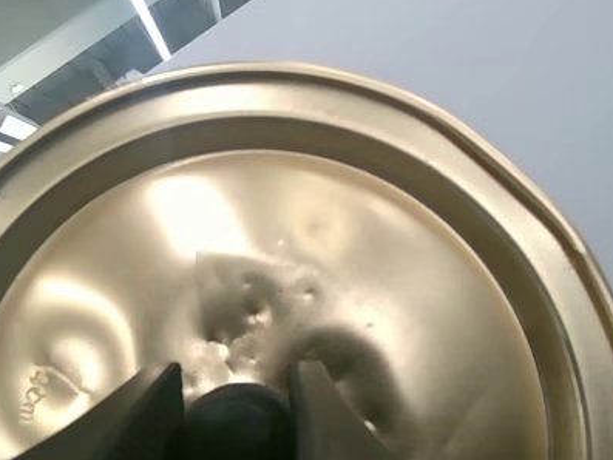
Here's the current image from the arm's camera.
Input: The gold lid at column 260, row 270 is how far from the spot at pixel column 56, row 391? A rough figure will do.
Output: 0.06 m
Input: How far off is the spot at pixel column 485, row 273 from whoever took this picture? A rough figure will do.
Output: 0.16 m
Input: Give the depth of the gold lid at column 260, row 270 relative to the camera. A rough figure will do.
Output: 0.15 m
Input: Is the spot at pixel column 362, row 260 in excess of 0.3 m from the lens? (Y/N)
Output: N
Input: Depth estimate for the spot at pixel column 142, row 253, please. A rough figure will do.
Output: 0.16 m
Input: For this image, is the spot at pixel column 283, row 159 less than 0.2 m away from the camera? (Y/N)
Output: Y
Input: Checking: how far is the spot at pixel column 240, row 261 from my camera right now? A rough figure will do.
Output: 0.15 m
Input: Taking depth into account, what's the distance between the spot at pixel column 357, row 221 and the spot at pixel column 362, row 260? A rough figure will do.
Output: 0.01 m
